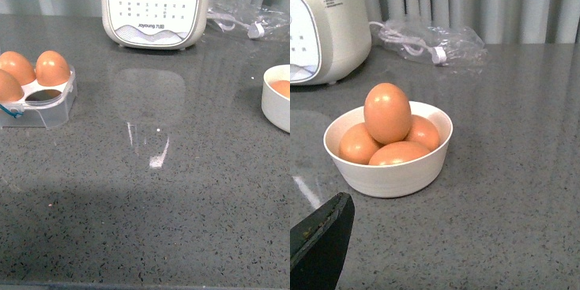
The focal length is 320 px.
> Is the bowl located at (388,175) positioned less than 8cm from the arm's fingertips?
no
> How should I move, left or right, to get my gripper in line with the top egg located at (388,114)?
My answer: left.
